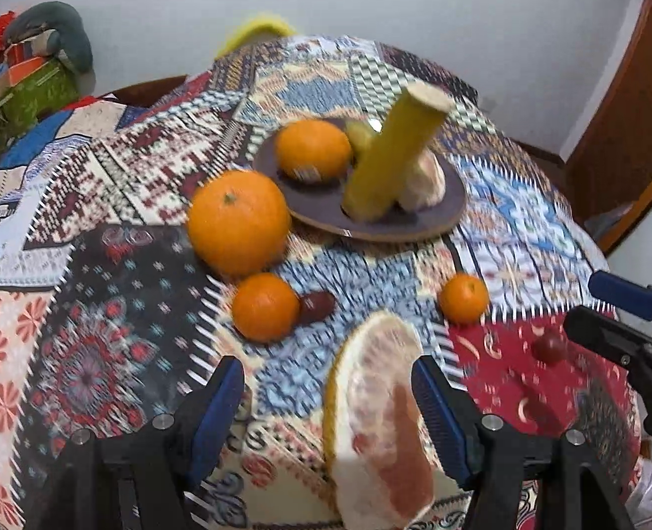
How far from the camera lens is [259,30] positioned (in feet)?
3.442

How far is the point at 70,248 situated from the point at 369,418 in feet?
0.864

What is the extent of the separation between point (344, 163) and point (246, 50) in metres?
0.505

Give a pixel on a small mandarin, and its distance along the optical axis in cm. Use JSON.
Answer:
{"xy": [265, 306], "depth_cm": 15.3}

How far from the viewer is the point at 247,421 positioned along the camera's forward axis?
128 millimetres

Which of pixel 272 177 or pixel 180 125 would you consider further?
pixel 180 125

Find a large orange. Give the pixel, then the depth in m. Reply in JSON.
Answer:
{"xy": [239, 221], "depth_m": 0.166}

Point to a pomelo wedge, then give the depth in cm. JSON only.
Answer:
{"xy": [379, 420], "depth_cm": 12.5}

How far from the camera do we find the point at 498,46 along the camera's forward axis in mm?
1125

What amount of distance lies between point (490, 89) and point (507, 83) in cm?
12.3

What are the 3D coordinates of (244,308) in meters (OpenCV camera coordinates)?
(-0.042, 0.022, 0.152)

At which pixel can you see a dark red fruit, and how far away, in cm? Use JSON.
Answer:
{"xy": [316, 305], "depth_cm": 17.7}

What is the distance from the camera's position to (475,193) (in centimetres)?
28.3

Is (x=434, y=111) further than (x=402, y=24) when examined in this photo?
No

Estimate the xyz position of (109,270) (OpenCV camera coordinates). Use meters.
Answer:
(-0.147, 0.001, 0.170)

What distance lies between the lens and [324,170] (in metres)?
0.237

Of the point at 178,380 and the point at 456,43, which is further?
the point at 456,43

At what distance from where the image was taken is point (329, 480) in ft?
0.375

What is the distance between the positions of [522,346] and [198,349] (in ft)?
0.676

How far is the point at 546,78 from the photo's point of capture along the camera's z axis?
123.6 centimetres

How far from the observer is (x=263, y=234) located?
0.173 meters
